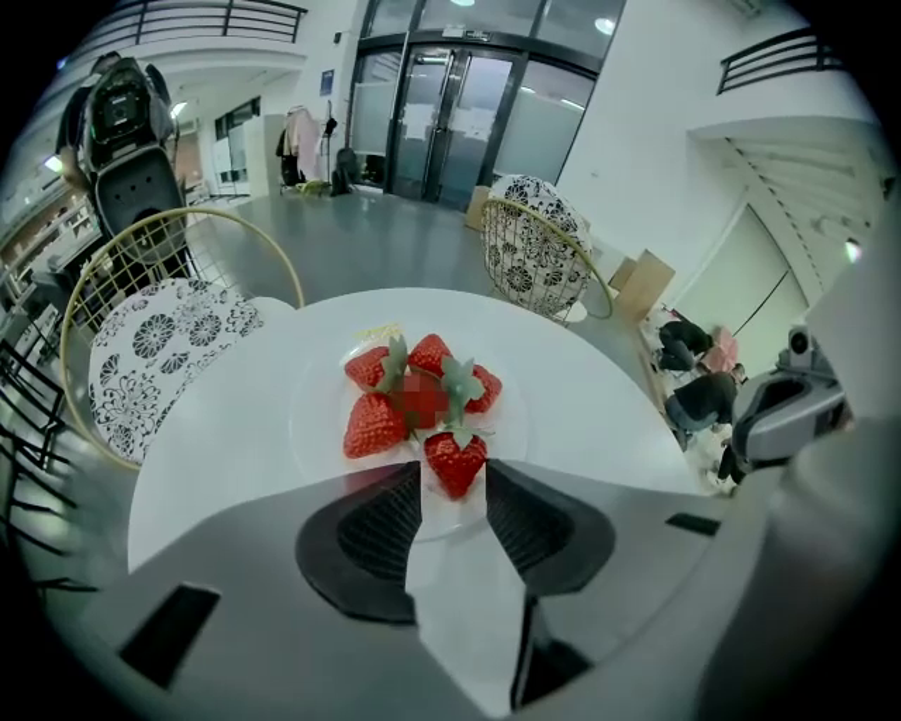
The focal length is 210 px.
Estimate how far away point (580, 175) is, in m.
1.833
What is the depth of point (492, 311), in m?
0.230
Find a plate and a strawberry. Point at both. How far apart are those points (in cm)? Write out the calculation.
Plate: at (313, 441), depth ≈ 10.5 cm
Strawberry: at (454, 458), depth ≈ 9.6 cm
Offset across the image ≈ 8.1 cm
Depth offset = 10.5 - 9.6 = 0.9 cm
Total distance = sqrt(offset across the image^2 + depth offset^2) = sqrt(8.1^2 + 0.9^2) = 8.1 cm
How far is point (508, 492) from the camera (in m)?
0.060
